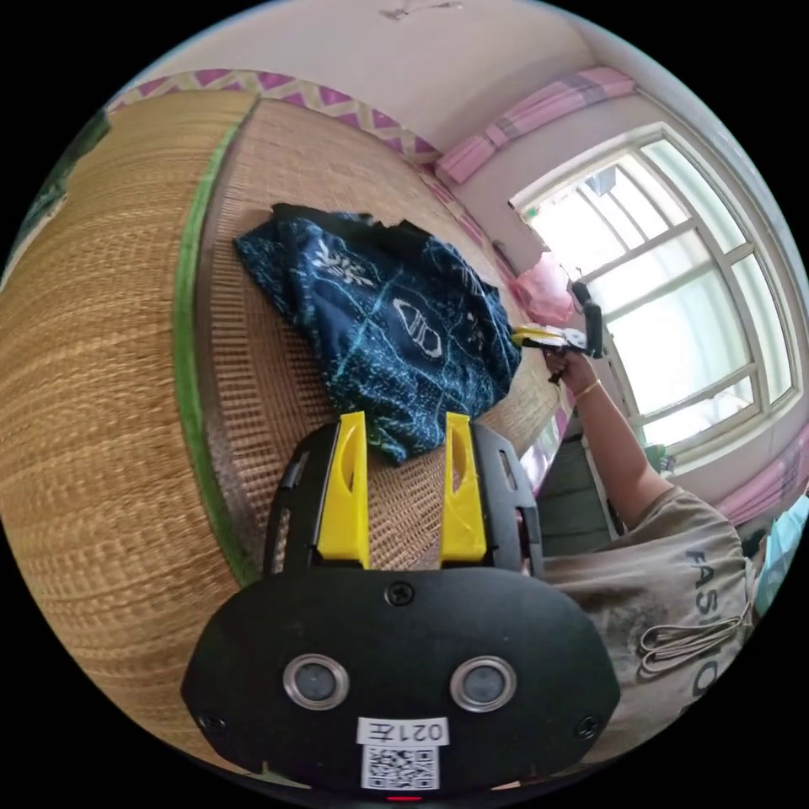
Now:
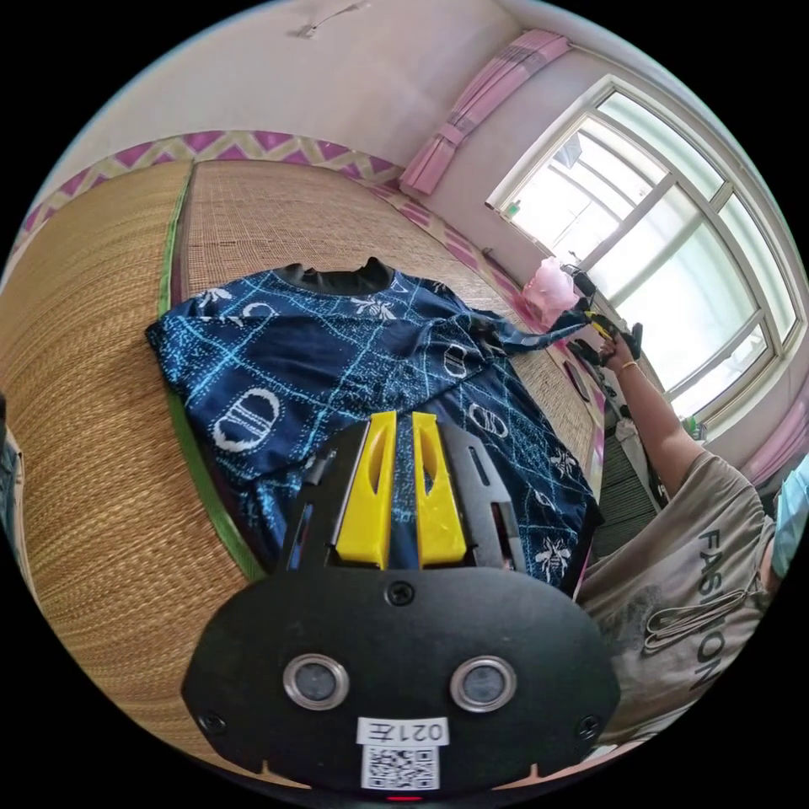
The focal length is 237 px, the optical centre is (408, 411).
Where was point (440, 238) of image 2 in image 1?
[454, 213]
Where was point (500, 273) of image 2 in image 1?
[502, 261]
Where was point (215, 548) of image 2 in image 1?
[173, 242]
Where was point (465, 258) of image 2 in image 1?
[472, 234]
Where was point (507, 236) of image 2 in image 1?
[520, 234]
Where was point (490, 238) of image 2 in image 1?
[503, 233]
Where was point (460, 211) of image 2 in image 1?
[483, 203]
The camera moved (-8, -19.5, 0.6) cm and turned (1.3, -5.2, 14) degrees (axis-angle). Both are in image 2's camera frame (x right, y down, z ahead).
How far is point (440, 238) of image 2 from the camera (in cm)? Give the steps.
Same point in image 1: (454, 213)
Lens distortion: too large to triangulate
Depth by eye: about 91.7 cm
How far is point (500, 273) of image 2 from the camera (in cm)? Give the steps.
Same point in image 1: (502, 261)
Lens distortion: too large to triangulate
Depth by eye: about 115.2 cm
